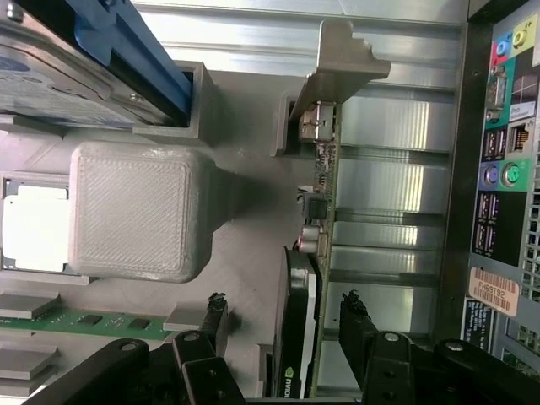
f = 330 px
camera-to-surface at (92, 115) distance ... 15.5 centimeters
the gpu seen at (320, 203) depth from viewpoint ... 13.6 centimeters
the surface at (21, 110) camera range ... 15.7 centimeters
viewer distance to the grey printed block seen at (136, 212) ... 6.6 centimeters
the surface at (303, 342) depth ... 13.4 centimeters
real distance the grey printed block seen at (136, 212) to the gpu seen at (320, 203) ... 8.4 centimeters
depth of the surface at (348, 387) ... 21.9 centimeters
